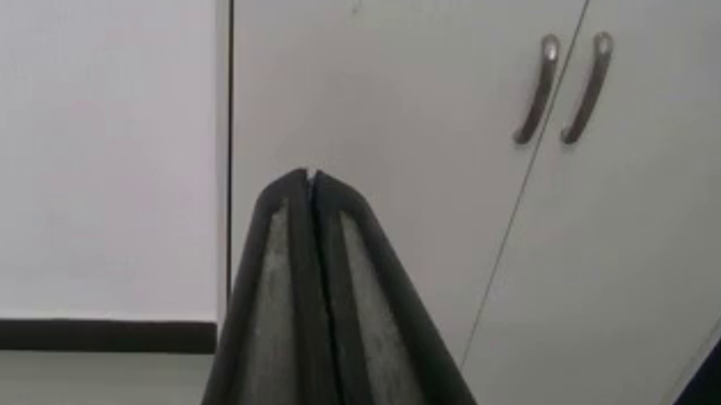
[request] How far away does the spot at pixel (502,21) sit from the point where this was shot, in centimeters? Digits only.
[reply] 53.5
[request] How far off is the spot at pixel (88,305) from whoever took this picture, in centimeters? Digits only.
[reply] 105.4
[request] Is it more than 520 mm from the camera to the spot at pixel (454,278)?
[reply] yes
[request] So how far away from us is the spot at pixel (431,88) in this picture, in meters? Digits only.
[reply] 0.558
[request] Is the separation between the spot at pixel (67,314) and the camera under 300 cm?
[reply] yes
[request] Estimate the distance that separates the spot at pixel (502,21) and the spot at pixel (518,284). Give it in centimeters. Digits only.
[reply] 27.8
